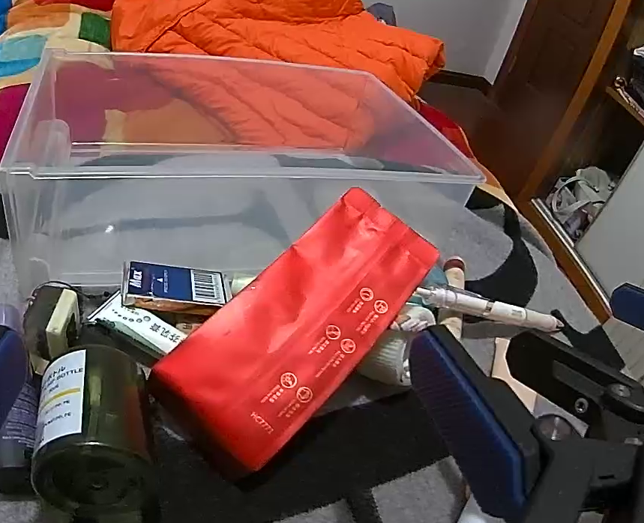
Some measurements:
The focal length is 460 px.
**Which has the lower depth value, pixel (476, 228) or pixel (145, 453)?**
Pixel (145, 453).

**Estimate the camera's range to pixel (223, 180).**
0.195 m.

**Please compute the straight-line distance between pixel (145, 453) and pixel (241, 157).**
0.262 m.

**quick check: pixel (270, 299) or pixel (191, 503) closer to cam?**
Pixel (191, 503).

